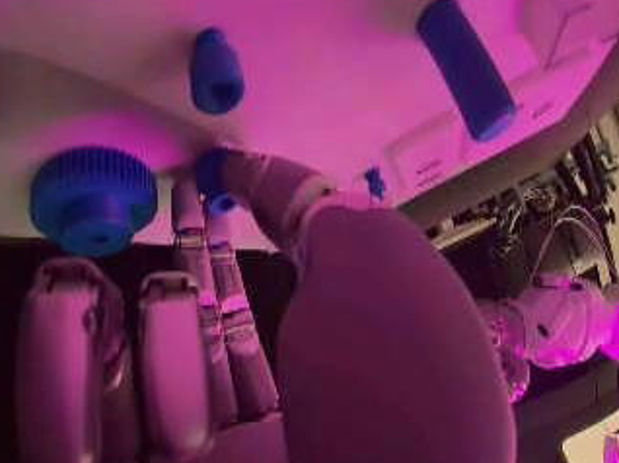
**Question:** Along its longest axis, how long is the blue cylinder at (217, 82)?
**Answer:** Roughly 19 mm.

